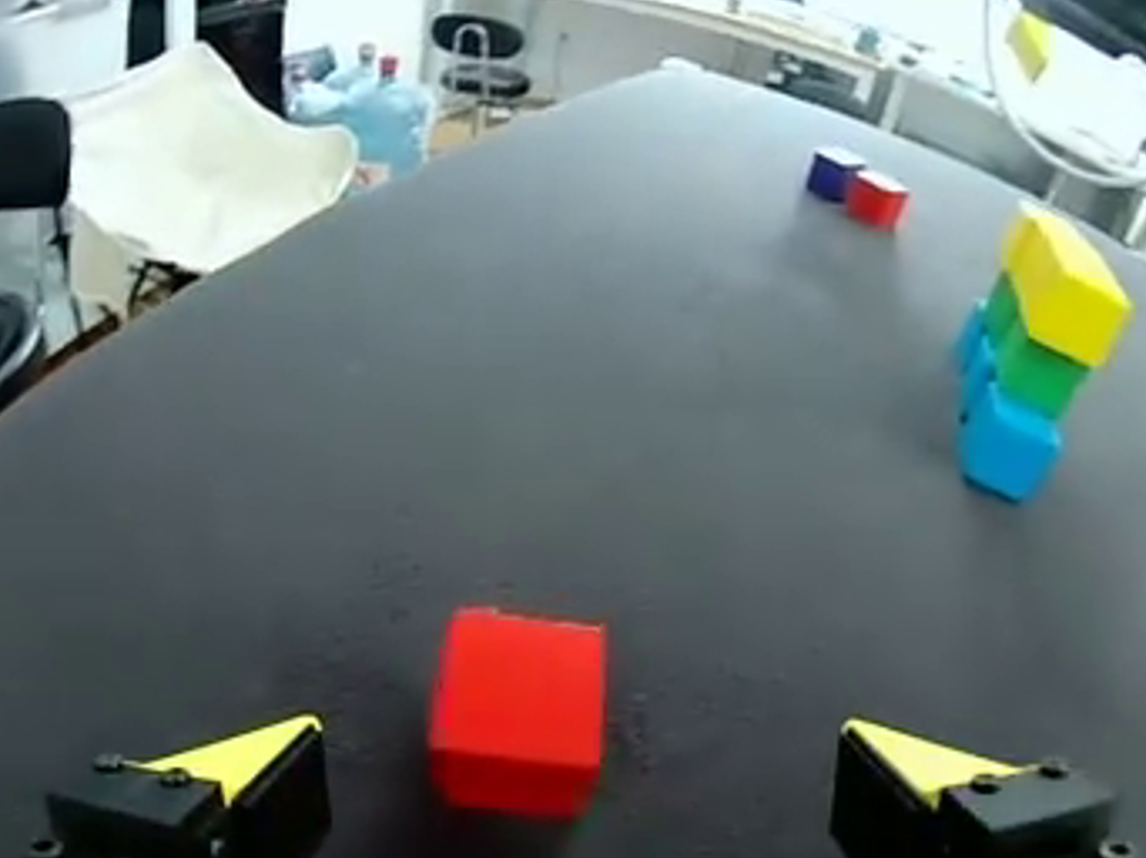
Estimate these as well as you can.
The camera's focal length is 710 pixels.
Determine whether the red cube at (521, 692) is narrower than 2 centimetres.
no
From this vantage point, how far off is the green cube at (1033, 373), in cm?
22.6 centimetres
Which one is closer to the lens, the yellow cube at (1070, 299) or the red cube at (521, 692), in this image?
the red cube
